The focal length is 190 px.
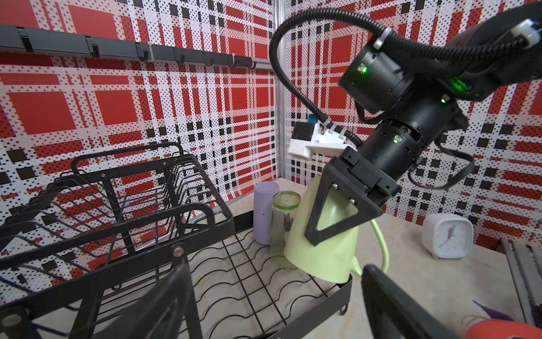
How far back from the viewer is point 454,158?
515 mm

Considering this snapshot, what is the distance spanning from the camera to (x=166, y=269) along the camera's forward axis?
1.405 ft

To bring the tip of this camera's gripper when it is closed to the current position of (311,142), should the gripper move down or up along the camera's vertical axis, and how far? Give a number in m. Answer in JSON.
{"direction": "up", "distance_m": 0.082}

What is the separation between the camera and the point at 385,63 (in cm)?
19.9

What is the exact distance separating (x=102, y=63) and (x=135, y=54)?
7.1 centimetres

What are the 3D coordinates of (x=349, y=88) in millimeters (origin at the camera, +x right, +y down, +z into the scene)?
(89, -87, 225)

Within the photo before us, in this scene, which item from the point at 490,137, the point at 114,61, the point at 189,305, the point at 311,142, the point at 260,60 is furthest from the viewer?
the point at 260,60

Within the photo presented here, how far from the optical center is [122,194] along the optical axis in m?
0.506

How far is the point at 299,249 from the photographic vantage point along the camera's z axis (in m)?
0.222

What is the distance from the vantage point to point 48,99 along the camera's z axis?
365 mm

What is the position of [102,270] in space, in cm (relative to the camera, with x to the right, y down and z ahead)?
(-12.5, 7.0, 13.8)

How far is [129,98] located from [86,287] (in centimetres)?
45.5

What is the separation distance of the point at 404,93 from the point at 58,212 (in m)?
0.667

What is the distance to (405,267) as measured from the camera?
0.424 m

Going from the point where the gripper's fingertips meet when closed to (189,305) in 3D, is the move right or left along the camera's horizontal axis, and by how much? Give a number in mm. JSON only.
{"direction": "left", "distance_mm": 81}

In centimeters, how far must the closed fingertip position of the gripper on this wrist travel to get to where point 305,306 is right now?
32.3

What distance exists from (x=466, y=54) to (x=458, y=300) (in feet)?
1.366

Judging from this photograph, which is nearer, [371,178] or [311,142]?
[371,178]

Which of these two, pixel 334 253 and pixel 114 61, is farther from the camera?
pixel 114 61

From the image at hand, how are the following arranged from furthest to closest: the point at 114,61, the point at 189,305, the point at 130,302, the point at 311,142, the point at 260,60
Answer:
the point at 260,60 → the point at 114,61 → the point at 130,302 → the point at 311,142 → the point at 189,305

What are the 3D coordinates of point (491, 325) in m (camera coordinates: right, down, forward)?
(0.288, 0.196, 0.251)

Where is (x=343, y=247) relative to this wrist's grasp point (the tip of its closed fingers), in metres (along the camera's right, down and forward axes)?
(0.077, 0.032, 0.115)

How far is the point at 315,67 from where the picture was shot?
27.72 inches

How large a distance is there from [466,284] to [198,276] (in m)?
0.555

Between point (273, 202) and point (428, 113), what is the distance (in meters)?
0.276

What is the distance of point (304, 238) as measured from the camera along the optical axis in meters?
0.221
